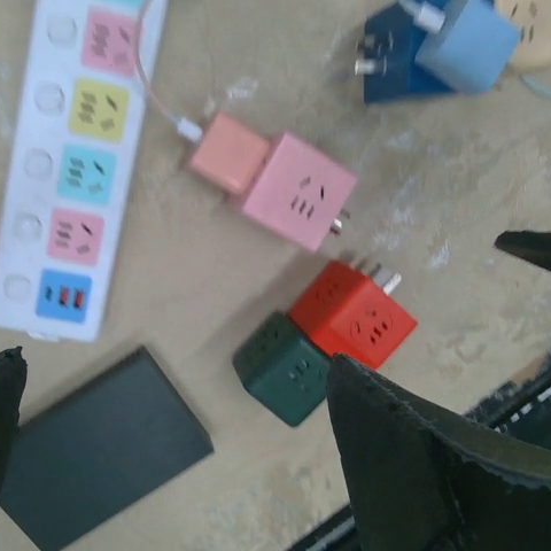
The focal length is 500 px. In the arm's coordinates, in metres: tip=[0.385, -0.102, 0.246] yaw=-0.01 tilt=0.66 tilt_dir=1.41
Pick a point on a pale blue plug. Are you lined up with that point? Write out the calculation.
Pale blue plug: pixel (467, 52)
Going straight down, the gripper lands at: (153, 253)
Error right in the image ≈ 0.181 m
Error up in the image ≈ 0.130 m
Image right, in the arm's axes = (cos(yaw), sin(yaw)) = (cos(-0.01), sin(-0.01)) = (1.000, -0.010)
Image up, in the arm's axes = (-sin(yaw), cos(yaw)) = (0.010, 1.000)
Move = error right * image right + error up * image up = 0.181 * (1.000, -0.010) + 0.130 * (0.010, 1.000) = (0.182, 0.128) m
Goal = tip + move = (0.385, -0.102) + (0.182, 0.128) = (0.567, 0.026) m
Distance to move = sqrt(0.182^2 + 0.128^2) = 0.223 m
Lined up (within 0.02 m)? 0.223 >= 0.02, so no
